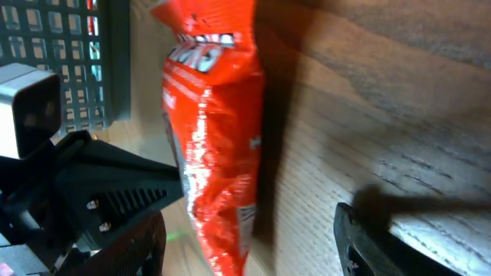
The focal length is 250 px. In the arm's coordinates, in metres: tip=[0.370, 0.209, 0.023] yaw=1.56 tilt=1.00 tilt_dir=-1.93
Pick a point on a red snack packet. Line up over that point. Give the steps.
Red snack packet: at (212, 73)
Where the gripper would land: (306, 207)
Gap right in the picture ~ -0.021 m
Gap up in the picture ~ 0.059 m
Picture right, in the arm's axes = (cos(yaw), sin(yaw)) = (cos(1.56), sin(1.56)) = (0.011, 1.000)
Picture up, in the arm's axes = (-sin(yaw), cos(yaw)) = (-1.000, 0.011)
Move = gap right * picture right + gap up * picture up = -0.021 * (0.011, 1.000) + 0.059 * (-1.000, 0.011) = (-0.059, -0.020) m
Target = tip + move = (0.370, 0.209) + (-0.059, -0.020) = (0.311, 0.189) m
Length of the move = sqrt((-0.059)**2 + (-0.020)**2) = 0.062 m
Lined up already (within 0.02 m)? 0.062 >= 0.02, so no
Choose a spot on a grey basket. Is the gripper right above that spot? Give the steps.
Grey basket: at (64, 37)
Where the gripper would land: (306, 207)
Gap right in the picture ~ -0.377 m
Gap up in the picture ~ 0.139 m
Picture right, in the arm's axes = (cos(yaw), sin(yaw)) = (cos(1.56), sin(1.56)) = (0.011, 1.000)
Picture up, in the arm's axes = (-sin(yaw), cos(yaw)) = (-1.000, 0.011)
Move = gap right * picture right + gap up * picture up = -0.377 * (0.011, 1.000) + 0.139 * (-1.000, 0.011) = (-0.143, -0.375) m
Target = tip + move = (0.370, 0.209) + (-0.143, -0.375) = (0.227, -0.166) m
Length of the move = sqrt((-0.143)**2 + (-0.375)**2) = 0.401 m
Lined up (within 0.02 m)? 0.401 >= 0.02, so no
